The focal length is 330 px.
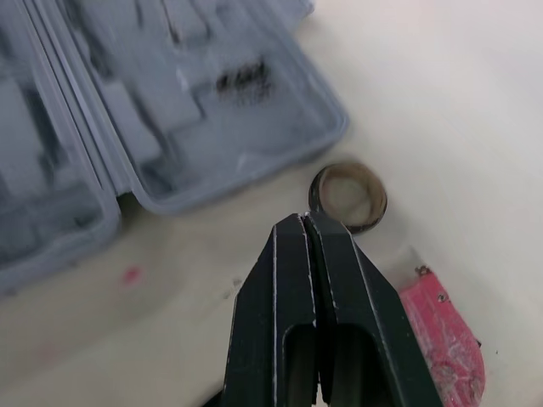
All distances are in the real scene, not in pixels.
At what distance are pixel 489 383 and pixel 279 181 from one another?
0.493ft

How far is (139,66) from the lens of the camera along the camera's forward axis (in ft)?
0.643

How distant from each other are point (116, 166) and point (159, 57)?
77 mm

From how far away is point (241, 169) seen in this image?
17.8 centimetres

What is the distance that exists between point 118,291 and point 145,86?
0.115 meters

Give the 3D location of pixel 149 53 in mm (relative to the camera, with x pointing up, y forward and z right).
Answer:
(91, 201, -74)

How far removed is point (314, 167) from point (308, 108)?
39mm

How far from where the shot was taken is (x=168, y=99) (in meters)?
0.189

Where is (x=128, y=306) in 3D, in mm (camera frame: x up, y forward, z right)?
(-47, 149, -65)

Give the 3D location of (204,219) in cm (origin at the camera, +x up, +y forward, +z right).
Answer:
(-0.8, 17.2, -3.5)

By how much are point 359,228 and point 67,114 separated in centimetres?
17.1

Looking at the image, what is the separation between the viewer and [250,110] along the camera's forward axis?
198mm

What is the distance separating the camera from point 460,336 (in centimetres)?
16.2

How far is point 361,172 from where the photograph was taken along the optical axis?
0.658 feet

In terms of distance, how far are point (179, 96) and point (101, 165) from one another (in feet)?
0.191

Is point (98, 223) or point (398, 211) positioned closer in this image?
point (98, 223)

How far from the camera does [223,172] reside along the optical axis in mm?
178

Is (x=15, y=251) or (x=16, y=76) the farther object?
(x=16, y=76)

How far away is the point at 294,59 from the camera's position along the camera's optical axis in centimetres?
21.8

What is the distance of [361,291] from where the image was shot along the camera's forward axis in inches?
2.44

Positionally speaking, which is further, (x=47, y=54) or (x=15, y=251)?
(x=47, y=54)
